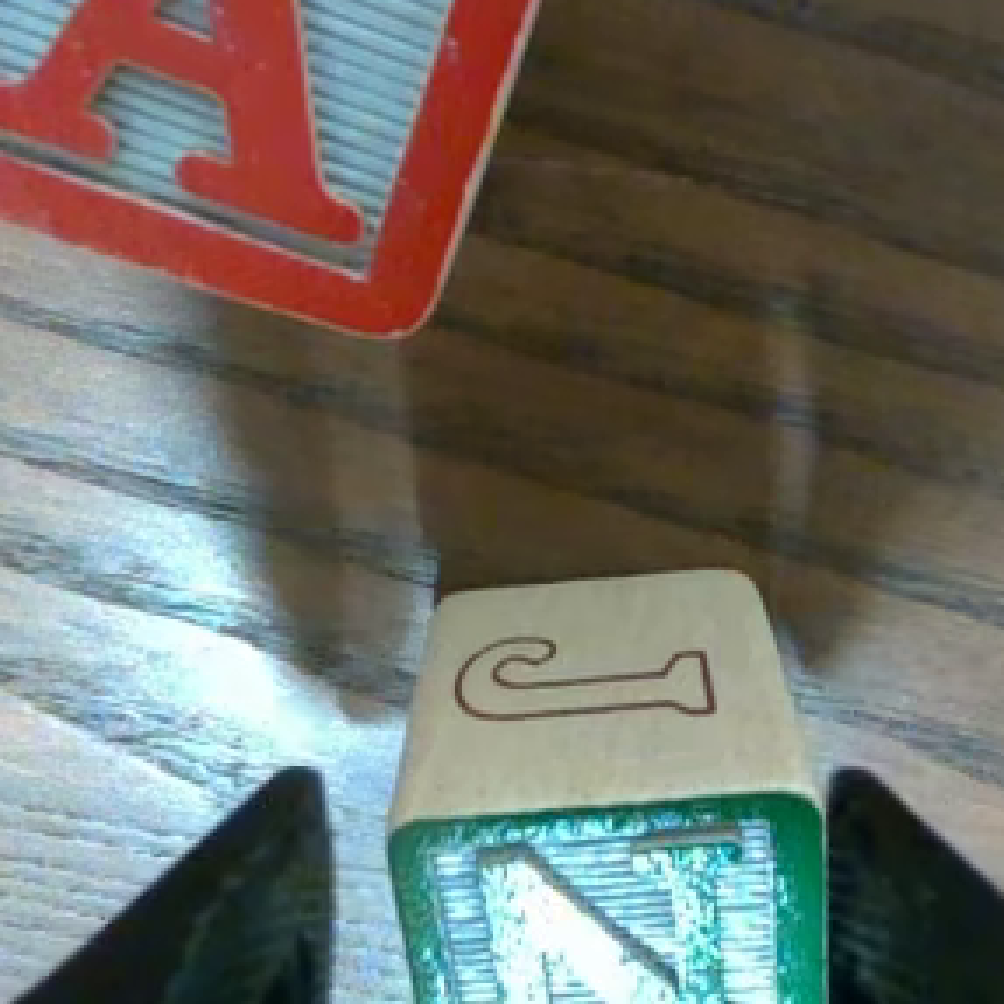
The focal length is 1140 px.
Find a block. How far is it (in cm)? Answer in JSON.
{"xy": [603, 816], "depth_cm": 7.5}
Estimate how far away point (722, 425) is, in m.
0.097
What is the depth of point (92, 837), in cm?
11.4
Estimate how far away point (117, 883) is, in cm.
11.6
